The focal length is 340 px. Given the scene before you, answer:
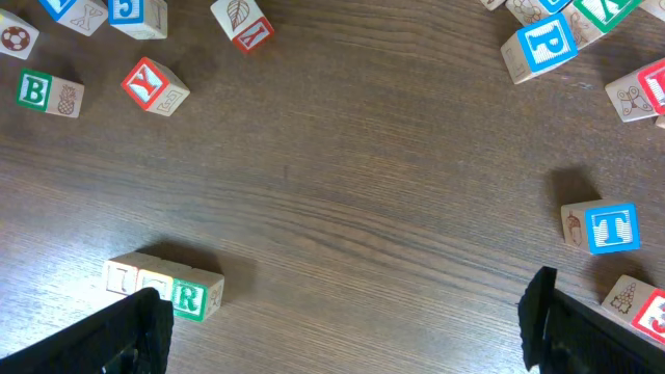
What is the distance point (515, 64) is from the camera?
0.24 m

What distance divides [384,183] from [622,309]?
184mm

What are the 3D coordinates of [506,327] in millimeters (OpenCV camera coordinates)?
(137, 109, 258)

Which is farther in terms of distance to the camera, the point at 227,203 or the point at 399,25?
the point at 227,203

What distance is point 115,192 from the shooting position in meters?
0.30

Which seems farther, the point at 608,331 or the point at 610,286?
the point at 610,286

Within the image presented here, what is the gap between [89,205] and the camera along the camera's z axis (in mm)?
301

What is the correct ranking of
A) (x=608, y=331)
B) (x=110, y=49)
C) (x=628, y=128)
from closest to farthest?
(x=608, y=331) < (x=628, y=128) < (x=110, y=49)

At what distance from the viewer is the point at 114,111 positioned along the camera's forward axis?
29.4 centimetres

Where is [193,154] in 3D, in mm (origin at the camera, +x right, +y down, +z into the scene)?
(-115, -27, 286)

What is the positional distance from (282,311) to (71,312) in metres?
0.20

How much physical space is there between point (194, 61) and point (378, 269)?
230mm

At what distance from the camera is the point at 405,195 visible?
264 mm

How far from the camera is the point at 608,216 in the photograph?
21.6 cm

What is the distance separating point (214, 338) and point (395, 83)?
26.1 cm

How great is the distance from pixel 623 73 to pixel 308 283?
0.926ft

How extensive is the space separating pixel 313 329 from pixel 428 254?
113mm

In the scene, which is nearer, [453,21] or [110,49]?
[453,21]

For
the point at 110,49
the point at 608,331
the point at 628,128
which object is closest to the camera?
the point at 608,331

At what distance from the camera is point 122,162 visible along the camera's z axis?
295 mm

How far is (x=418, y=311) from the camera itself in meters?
0.27

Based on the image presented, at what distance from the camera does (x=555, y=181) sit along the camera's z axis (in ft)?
0.82

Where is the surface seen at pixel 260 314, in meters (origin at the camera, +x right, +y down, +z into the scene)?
(-0.058, 0.108, 0.284)
